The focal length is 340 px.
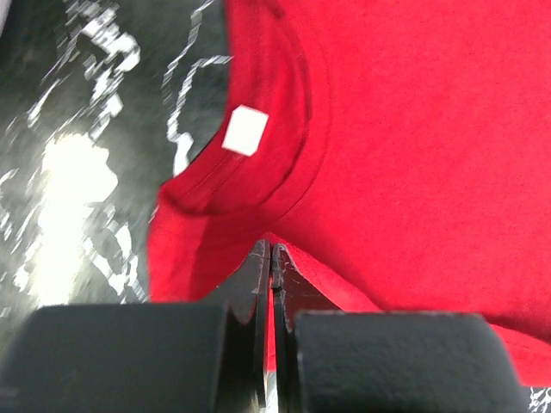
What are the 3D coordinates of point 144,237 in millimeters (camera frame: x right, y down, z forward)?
(-91, 19, 229)

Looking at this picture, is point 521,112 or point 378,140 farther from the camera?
point 521,112

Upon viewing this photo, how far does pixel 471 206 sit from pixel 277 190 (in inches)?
7.92

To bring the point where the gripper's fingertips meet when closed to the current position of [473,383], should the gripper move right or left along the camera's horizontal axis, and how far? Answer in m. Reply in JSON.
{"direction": "right", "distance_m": 0.020}

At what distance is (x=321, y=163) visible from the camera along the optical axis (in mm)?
257

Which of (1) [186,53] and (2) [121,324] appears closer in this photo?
(2) [121,324]

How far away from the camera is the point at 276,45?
0.733 ft

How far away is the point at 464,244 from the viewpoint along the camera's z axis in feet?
1.083

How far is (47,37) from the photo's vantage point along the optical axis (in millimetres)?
184

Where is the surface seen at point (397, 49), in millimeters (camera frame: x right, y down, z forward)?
(92, -123, 255)

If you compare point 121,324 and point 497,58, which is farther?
point 497,58

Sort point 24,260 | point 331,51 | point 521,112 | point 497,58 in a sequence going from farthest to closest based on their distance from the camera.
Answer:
point 521,112
point 497,58
point 331,51
point 24,260

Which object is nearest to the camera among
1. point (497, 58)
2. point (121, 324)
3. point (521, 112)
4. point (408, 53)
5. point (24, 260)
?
point (121, 324)

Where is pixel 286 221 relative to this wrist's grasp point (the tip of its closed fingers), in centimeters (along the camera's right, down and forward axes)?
(0.9, -1.0, 11.2)

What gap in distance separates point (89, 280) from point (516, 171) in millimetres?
393

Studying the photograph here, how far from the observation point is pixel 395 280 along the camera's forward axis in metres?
0.313

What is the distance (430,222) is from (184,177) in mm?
223

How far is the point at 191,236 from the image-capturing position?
0.780 ft

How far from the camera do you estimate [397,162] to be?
0.281 metres

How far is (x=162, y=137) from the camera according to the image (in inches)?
8.53

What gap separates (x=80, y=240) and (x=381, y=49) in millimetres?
252

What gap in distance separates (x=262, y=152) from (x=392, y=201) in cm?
12.6

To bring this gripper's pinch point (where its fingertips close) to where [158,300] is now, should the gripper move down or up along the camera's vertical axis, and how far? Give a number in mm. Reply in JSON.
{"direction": "down", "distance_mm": 47}

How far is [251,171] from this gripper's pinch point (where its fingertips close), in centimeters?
10.2

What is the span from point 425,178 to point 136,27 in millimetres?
249

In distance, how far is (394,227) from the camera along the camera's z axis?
29.7 cm

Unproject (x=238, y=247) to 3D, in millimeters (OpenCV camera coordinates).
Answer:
(-29, 28, 254)
